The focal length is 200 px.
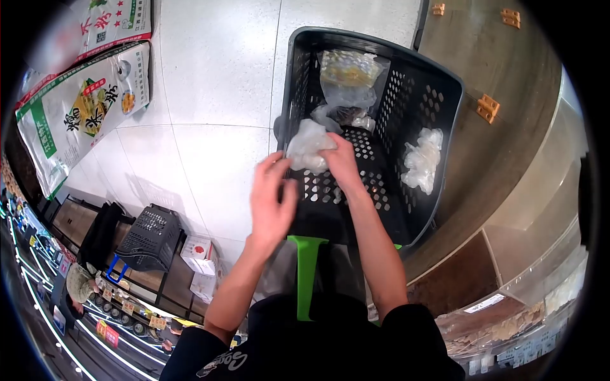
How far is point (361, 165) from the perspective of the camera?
25.46 inches

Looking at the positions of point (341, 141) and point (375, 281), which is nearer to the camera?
point (375, 281)

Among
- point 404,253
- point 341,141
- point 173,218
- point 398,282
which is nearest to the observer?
point 398,282

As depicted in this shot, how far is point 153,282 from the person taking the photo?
4.334ft

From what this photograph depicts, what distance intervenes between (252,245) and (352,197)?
0.205 m

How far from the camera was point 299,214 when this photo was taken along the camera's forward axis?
51.1 centimetres

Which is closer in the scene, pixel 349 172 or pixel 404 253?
pixel 349 172

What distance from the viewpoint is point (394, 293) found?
30.1cm

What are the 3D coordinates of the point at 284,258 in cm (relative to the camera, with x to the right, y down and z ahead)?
(-2.8, 16.0, 52.2)

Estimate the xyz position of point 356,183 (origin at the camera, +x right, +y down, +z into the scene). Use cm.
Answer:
(11.7, -3.4, 36.1)

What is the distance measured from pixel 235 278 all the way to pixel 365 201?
0.912 feet

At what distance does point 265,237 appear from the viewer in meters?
0.296

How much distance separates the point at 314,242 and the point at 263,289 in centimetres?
18.9

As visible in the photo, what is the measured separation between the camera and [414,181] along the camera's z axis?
0.398m

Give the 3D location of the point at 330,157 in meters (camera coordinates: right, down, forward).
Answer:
(0.070, -0.086, 0.375)

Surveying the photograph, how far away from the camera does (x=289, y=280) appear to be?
482 millimetres

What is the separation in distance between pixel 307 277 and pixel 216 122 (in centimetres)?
88.6

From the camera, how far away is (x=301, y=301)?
38.8cm

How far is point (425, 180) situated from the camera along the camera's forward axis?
38.6 centimetres

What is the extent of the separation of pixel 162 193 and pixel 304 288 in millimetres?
1515

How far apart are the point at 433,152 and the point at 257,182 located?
389 millimetres

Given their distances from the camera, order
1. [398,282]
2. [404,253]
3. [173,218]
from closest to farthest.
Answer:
[398,282]
[404,253]
[173,218]
